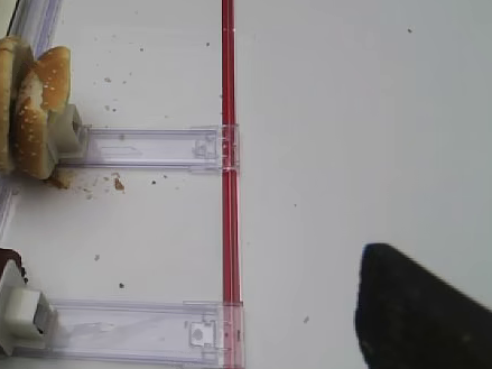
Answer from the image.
Q1. What lateral correction lines the TCP up with the red strip? No need to be exact. Answer in a sentence.
A1. The lateral shift required before the jaws line up with the red strip is 44 mm to the right.

Q2. Tell me how far into the scene the red strip sits, measured from the camera. No need to be exact. Answer in a sentence.
A2. In this image, the depth of the red strip is roughly 368 mm.

